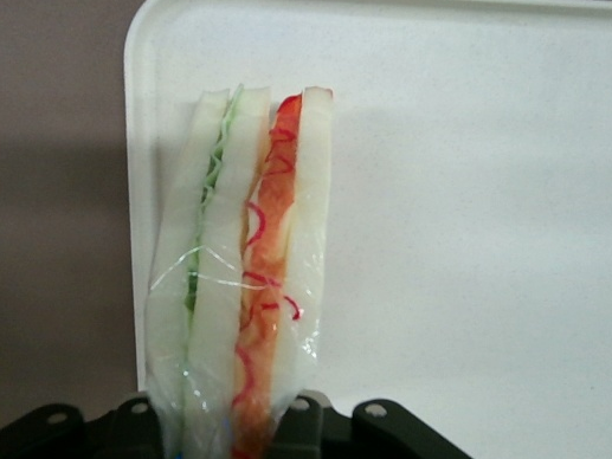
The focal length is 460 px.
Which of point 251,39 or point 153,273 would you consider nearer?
point 153,273

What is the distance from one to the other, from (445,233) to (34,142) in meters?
0.199

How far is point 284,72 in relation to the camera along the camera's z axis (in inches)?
8.04

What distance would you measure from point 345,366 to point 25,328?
0.165 meters

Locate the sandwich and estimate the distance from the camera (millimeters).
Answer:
(242, 286), 136 millimeters

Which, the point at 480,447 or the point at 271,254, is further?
the point at 480,447

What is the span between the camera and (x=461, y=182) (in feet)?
0.735

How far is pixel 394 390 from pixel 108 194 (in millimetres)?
179

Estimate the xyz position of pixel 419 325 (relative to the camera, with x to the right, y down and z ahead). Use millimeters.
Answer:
(59, 50, 241)

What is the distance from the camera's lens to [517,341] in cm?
24.8

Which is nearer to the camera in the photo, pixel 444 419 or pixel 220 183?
pixel 220 183

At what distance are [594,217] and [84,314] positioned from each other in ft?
0.855

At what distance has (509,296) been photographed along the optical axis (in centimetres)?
24.1

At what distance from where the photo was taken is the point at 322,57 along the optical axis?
0.204 meters

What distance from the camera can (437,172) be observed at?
0.222 metres

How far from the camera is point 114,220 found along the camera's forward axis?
0.708 ft

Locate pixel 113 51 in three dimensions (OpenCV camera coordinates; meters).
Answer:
(-0.085, -0.079, 0.197)

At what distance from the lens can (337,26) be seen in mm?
201
